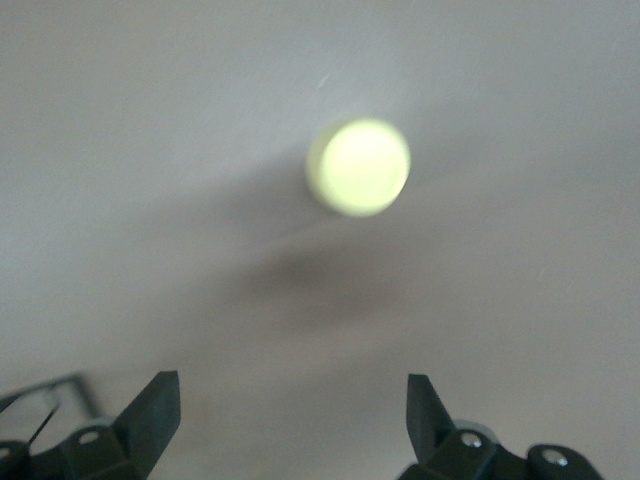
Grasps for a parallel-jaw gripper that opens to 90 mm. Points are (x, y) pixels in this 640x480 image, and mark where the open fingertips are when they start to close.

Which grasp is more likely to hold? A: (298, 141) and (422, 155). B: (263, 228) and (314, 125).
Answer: A

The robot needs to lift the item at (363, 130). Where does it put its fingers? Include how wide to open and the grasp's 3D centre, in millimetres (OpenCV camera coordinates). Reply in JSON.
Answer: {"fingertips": [[338, 222], [379, 111]], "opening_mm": 82, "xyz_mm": [25, -52, 275]}

